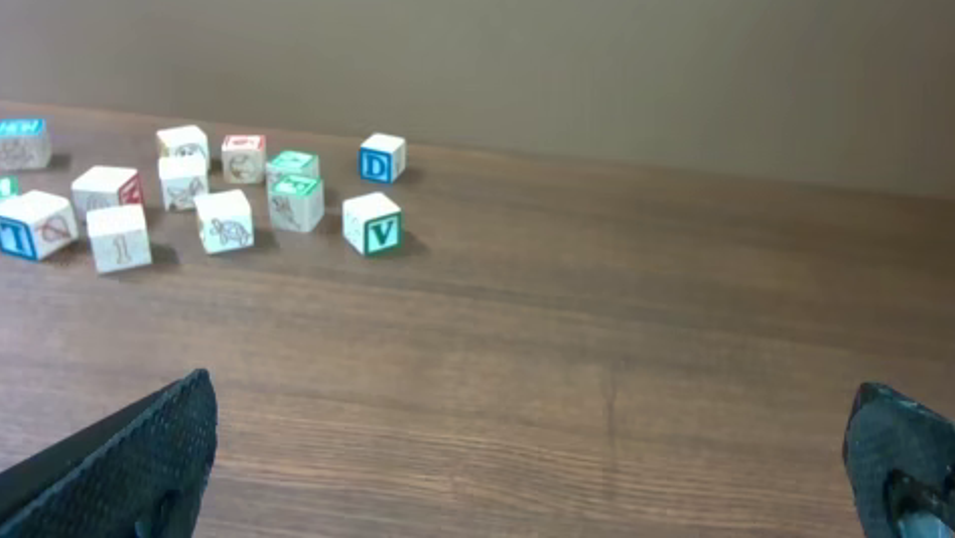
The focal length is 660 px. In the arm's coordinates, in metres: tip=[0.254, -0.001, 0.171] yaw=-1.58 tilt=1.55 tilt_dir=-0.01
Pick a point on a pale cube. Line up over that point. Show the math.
Pale cube: pixel (115, 224)
Going straight down, the gripper lands: below the picture
Offset right in the picture ≈ -0.241 m
Offset up in the picture ≈ 0.272 m
Picture right, in the arm's axes = (cos(yaw), sin(yaw)) = (cos(-1.58), sin(-1.58)) = (-0.009, -1.000)
Picture up, in the arm's axes = (-sin(yaw), cos(yaw)) = (1.000, -0.009)
Move = offset right × picture right + offset up × picture up = -0.241 × (-0.009, -1.000) + 0.272 × (1.000, -0.009) = (0.274, 0.239) m
Target = tip + move = (0.254, -0.001) + (0.274, 0.239) = (0.528, 0.238) m
Distance to move = √(0.274² + 0.239²) = 0.364 m
Lined up already (within 0.02 m)? 0.364 ≥ 0.02, so no
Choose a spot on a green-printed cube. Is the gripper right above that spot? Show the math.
Green-printed cube: pixel (293, 192)
Going straight down, the gripper lands: below the picture
Offset right in the picture ≈ -0.151 m
Offset up in the picture ≈ 0.330 m
Picture right, in the arm's axes = (cos(yaw), sin(yaw)) = (cos(-1.58), sin(-1.58)) = (-0.009, -1.000)
Picture up, in the arm's axes = (-sin(yaw), cos(yaw)) = (1.000, -0.009)
Move = offset right × picture right + offset up × picture up = -0.151 × (-0.009, -1.000) + 0.330 × (1.000, -0.009) = (0.331, 0.148) m
Target = tip + move = (0.254, -0.001) + (0.331, 0.148) = (0.585, 0.147) m
Distance to move = √(0.331² + 0.148²) = 0.363 m
Lined up (within 0.02 m)? 0.363 ≥ 0.02, so no
